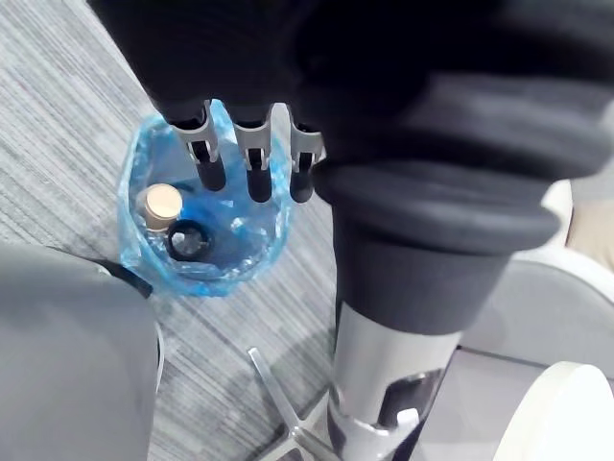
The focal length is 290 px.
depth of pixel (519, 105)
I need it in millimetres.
Around 49 millimetres.
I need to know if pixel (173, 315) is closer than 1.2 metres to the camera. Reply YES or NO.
YES
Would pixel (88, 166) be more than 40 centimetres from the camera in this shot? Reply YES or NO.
YES
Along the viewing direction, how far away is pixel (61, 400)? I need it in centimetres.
The depth is 13.7 centimetres.
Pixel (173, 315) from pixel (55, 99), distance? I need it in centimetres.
It comes to 43.1 centimetres.
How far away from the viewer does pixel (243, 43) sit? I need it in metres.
That's 0.064 metres.
